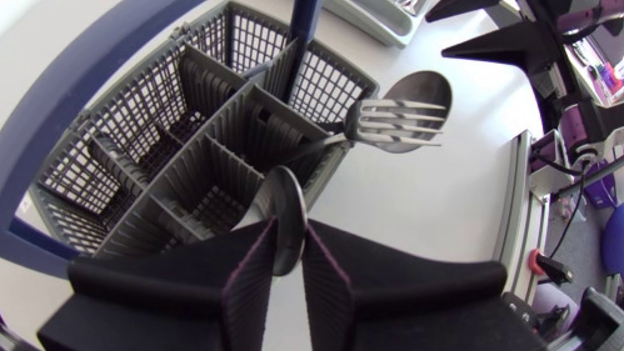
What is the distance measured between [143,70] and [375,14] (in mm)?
393

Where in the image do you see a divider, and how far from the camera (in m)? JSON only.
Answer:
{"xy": [226, 86], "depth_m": 0.198}

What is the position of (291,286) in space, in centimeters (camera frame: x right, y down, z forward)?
(-1.7, 10.4, 25.0)

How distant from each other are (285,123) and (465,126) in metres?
0.314

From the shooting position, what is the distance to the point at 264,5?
1.209 feet

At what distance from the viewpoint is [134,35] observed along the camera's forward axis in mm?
57

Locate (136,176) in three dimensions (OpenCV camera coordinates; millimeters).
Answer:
(-106, 3, 150)

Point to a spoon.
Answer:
(288, 200)

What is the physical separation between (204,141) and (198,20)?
104mm

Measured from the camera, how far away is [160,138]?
22.9 centimetres

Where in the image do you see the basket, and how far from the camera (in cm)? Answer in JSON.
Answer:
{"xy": [155, 144], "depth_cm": 22.9}

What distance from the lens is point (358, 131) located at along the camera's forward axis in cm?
15.7

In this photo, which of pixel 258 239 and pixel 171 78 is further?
pixel 171 78

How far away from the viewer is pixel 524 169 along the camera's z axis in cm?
34.0

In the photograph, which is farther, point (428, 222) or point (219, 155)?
point (428, 222)

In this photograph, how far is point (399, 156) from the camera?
329 mm

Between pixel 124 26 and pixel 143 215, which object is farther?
pixel 143 215

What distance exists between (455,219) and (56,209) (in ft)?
1.300

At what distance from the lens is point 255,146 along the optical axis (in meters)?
0.230

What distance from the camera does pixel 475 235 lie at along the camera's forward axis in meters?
0.320
